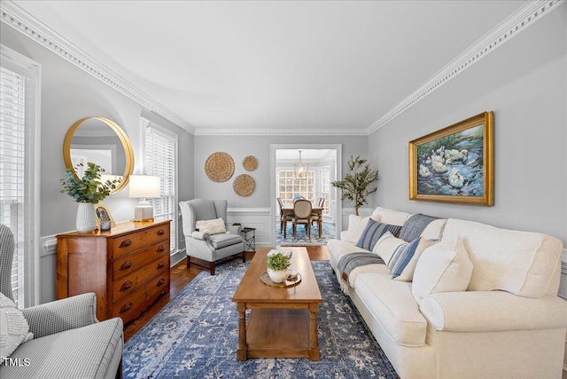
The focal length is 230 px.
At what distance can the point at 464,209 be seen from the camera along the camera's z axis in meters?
2.33

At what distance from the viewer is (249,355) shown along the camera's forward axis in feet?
5.80

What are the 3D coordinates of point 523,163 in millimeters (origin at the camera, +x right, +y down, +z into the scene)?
(1849, -198, 1772)

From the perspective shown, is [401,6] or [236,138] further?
[236,138]

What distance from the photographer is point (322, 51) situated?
2.12 metres

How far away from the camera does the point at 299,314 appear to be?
2227 mm

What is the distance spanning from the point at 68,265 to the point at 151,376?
118 centimetres

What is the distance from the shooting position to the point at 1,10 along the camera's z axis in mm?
1566

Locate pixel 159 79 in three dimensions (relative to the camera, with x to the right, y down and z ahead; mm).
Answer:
(-1427, -1269, 2652)

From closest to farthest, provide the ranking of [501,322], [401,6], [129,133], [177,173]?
[501,322] < [401,6] < [129,133] < [177,173]

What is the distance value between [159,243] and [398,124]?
12.5ft

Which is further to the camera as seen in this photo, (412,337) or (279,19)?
(279,19)

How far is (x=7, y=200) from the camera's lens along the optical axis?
166cm

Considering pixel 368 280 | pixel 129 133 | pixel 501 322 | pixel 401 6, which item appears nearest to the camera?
pixel 501 322

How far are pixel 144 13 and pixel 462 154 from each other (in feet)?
9.96

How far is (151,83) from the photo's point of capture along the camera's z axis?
2.77m

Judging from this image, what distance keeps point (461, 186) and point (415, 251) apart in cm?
98

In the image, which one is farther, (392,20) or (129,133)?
(129,133)

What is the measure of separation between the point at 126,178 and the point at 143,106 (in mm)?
1107

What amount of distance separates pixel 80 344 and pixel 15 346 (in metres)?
0.28

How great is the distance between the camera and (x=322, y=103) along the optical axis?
3.42m

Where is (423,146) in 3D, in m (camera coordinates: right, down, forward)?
(1.81, -0.55, 2.95)

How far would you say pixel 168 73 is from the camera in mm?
2500
